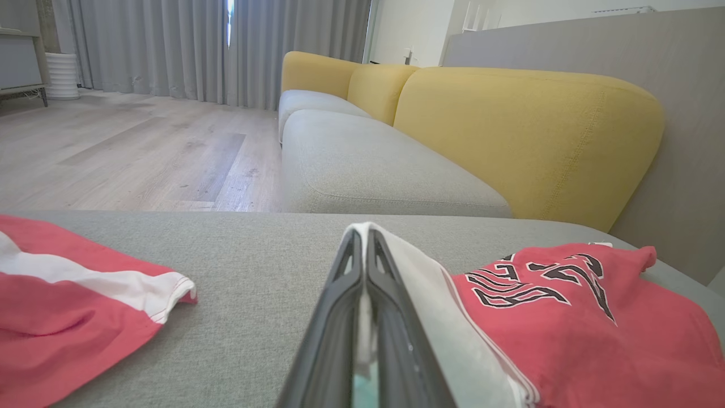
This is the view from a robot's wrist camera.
Question: What is the true 3D distance from the spot at pixel (140, 64) to the spot at pixel (660, 55) (feet)? Roughly is fine. Return JSON.
Answer: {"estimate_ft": 13}

Question: What depth does the camera see the spot at pixel (660, 55) at (feet)? Roughly is fine. Return JSON.
Answer: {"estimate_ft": 2}

Question: How much depth separates the spot at pixel (481, 37) from the spot at pixel (386, 30) (feet)? Roughly is fine. Return JSON.
Answer: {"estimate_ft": 4}

Question: Tell me how far into the scene the spot at pixel (105, 85) sits, measured from the camera. [feet] Roughly is fine. Return JSON.
Answer: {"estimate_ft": 9}

Question: Give me the range from the camera to the spot at pixel (140, 64). [feet] Roughly is fine. Return JSON.
Answer: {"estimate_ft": 9}

Question: farther from camera: the spot at pixel (610, 123) or the spot at pixel (553, 32)? Return JSON.
Answer: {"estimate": "spot at pixel (553, 32)"}

